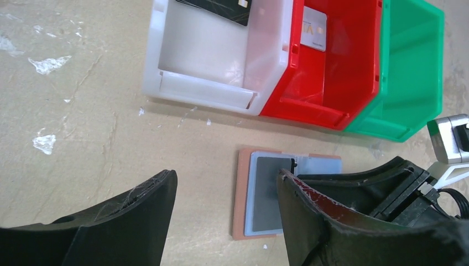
Input: Distance the end effector must still advance to draw even with the white bin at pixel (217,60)? Use a full sentence.
Output: In the gripper's forward direction, the gap from the tips to the white bin measures 16.6 cm.
Input: Follow the gripper's pointing line: does it get within 3.9 cm of the white bin?
Output: Yes
